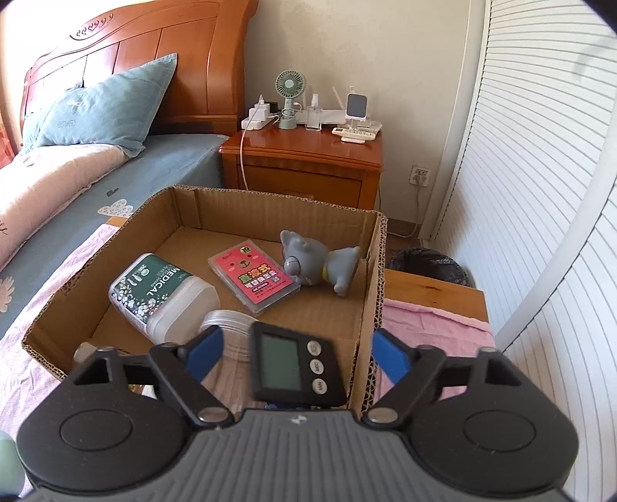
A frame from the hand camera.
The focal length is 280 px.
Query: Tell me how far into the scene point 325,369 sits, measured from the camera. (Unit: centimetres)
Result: 20.2 centimetres
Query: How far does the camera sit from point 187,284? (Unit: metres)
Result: 0.214 metres
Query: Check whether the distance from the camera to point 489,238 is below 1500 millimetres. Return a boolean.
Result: true
